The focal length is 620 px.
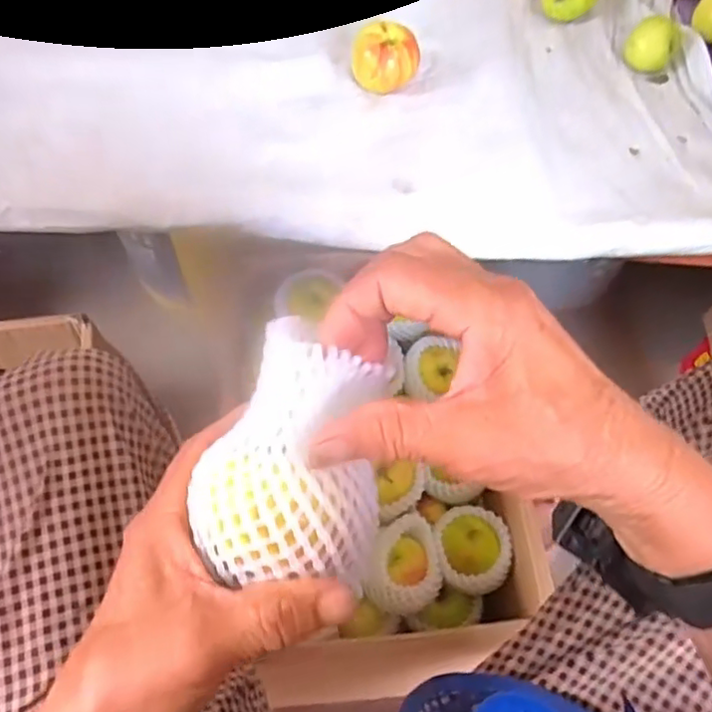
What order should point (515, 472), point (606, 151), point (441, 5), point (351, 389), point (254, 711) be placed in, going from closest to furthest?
point (515, 472), point (351, 389), point (254, 711), point (606, 151), point (441, 5)

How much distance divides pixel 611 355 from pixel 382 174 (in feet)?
2.007

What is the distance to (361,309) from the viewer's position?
235 mm

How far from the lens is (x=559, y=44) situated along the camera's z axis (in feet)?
2.234

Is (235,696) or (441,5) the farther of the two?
(441,5)

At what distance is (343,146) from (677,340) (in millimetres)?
626

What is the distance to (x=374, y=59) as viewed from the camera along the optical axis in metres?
0.575

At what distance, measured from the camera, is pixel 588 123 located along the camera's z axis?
616mm

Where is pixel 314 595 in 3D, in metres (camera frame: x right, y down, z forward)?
(-0.016, 0.093, 0.241)

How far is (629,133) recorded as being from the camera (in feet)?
1.999

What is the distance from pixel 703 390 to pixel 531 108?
0.333 metres

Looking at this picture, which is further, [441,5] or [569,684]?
[441,5]

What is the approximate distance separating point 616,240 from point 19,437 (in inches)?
18.45

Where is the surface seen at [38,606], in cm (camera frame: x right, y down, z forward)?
(-17.0, 13.4, 33.4)

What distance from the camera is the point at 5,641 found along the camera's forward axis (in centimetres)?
32.9

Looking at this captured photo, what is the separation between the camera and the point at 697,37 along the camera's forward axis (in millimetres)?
654

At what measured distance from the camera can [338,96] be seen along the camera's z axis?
598 mm

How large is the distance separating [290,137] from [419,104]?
13.5 centimetres

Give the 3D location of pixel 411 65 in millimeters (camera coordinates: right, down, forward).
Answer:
(53, -275, 585)

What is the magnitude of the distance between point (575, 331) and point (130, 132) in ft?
2.379

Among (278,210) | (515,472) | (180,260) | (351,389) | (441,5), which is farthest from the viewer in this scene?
(180,260)

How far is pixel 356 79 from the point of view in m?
0.599

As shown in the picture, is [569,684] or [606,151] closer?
[569,684]
